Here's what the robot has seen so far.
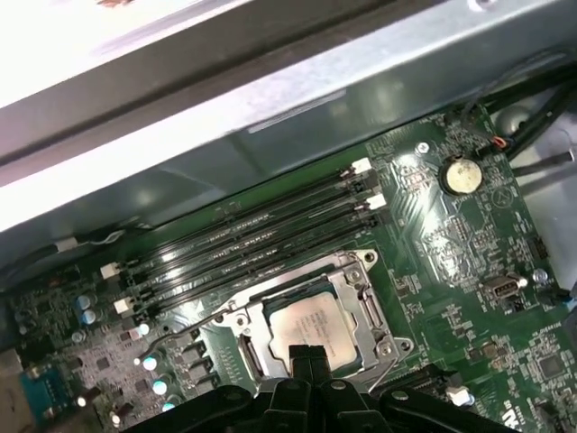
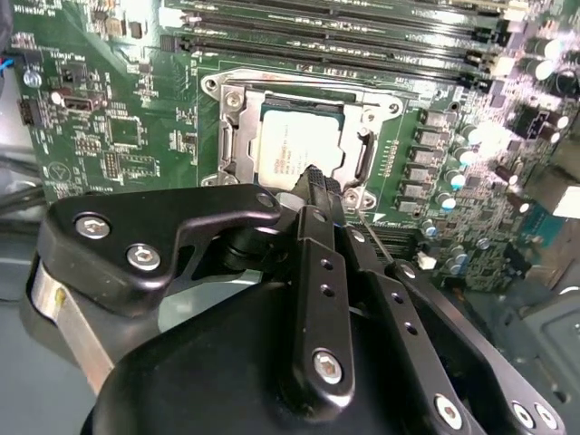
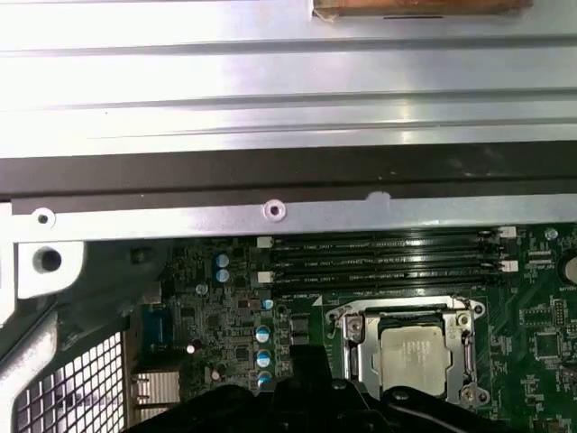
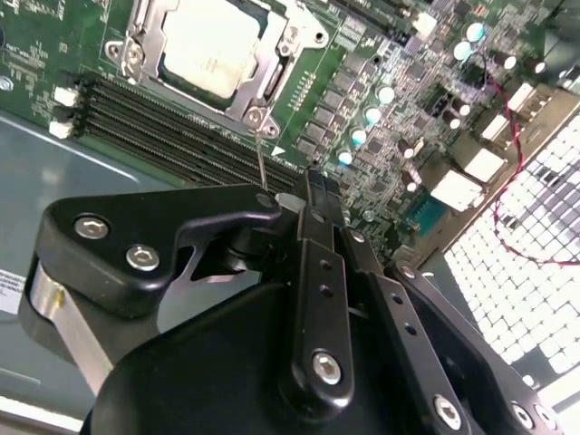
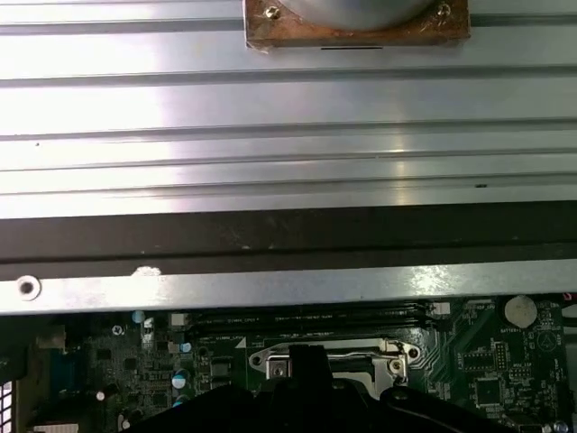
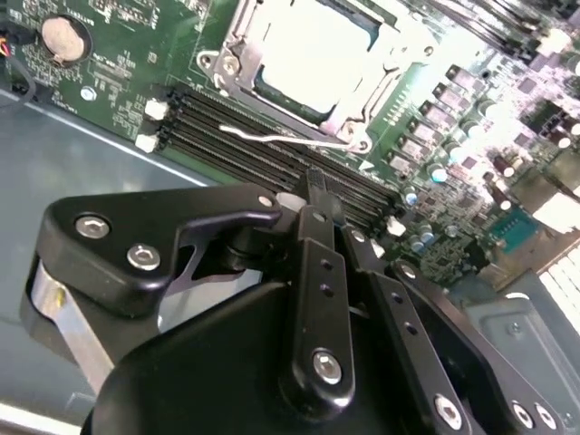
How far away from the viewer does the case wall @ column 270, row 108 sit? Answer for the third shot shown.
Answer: The camera is 10.1 inches from the case wall @ column 270, row 108.
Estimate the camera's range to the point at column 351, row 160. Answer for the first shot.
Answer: The point at column 351, row 160 sits about 8.1 inches away.
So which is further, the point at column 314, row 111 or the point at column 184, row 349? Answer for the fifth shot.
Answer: Probably the point at column 314, row 111.
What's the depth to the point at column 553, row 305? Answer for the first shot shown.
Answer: Roughly 8.1 inches from the viewpoint.
